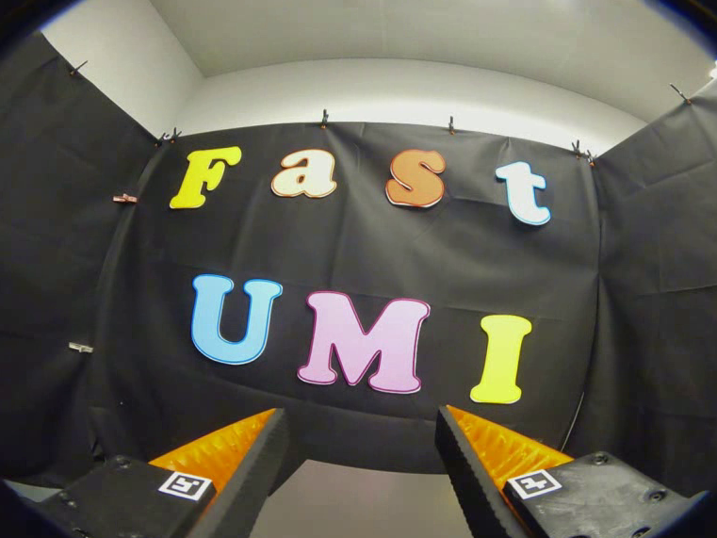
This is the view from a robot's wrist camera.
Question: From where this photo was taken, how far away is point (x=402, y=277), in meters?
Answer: 0.896

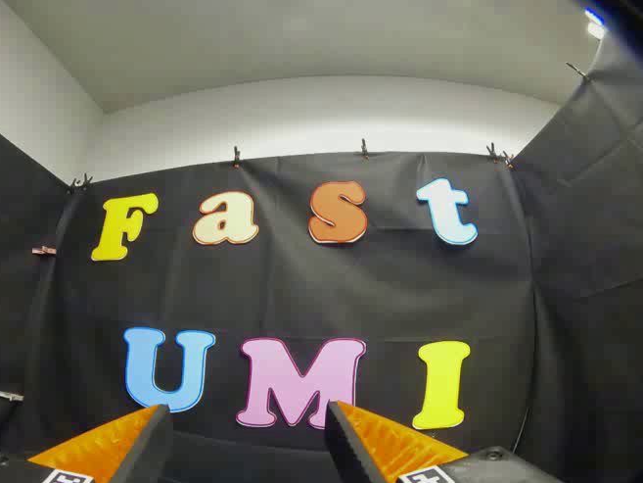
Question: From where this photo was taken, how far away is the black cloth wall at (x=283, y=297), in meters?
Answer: 0.933

